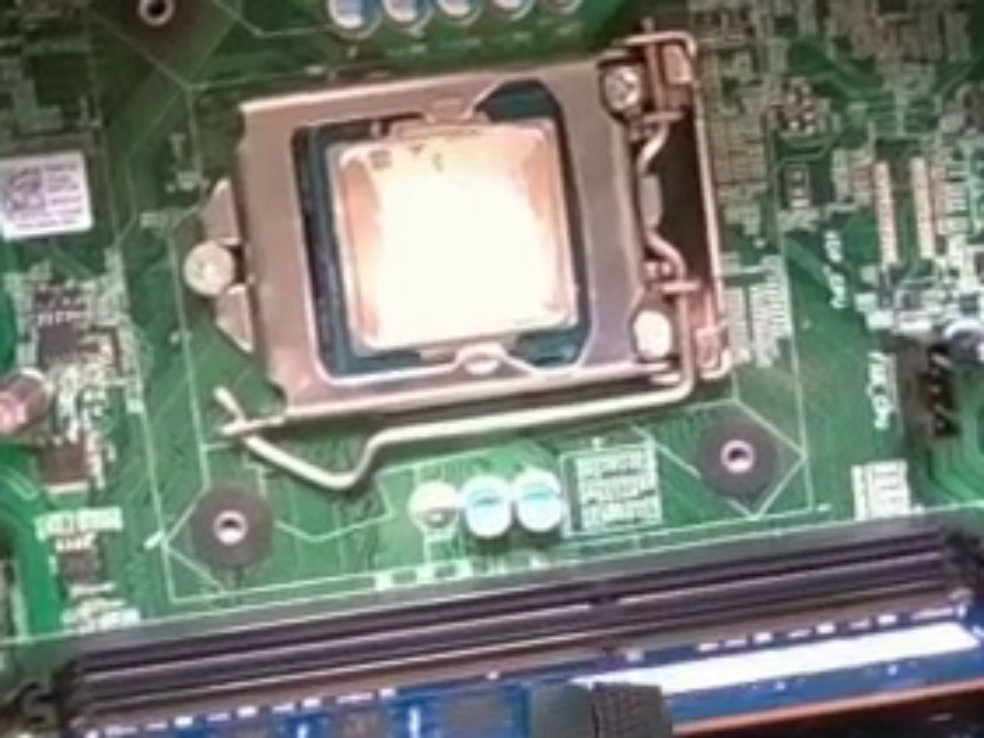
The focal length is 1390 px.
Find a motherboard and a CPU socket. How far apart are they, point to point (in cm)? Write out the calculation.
Motherboard: at (246, 50), depth ≈ 19.6 cm
CPU socket: at (432, 246), depth ≈ 19.5 cm
Offset across the image ≈ 3.8 cm
Depth offset = 19.6 - 19.5 = 0.1 cm
Distance = √(offset across the image² + depth offset²) = √(3.8² + 0.1²) = 3.8 cm
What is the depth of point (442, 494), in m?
0.202
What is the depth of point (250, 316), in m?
0.197
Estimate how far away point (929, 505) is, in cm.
20.7
